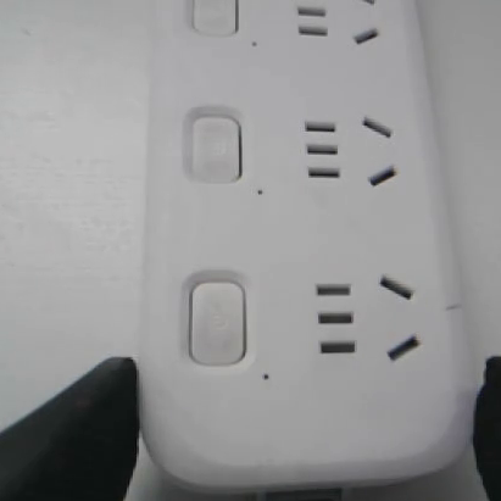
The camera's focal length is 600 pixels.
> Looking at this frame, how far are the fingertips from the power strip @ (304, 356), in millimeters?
The fingertips are 14 millimeters from the power strip @ (304, 356).
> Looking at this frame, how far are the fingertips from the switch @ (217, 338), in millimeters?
The fingertips are 26 millimeters from the switch @ (217, 338).
